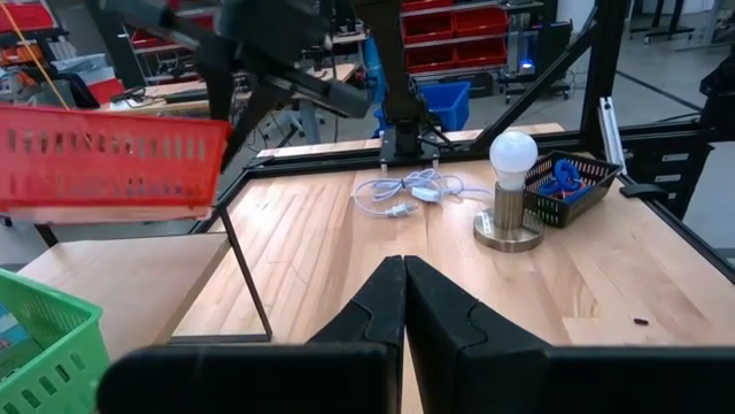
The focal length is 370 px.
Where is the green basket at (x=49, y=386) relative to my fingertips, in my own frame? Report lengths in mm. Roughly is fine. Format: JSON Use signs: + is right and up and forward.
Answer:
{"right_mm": -176, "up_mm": -95, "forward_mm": 51}
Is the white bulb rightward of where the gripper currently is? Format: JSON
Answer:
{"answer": true}
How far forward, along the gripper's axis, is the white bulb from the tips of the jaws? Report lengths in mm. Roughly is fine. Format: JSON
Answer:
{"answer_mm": 373}
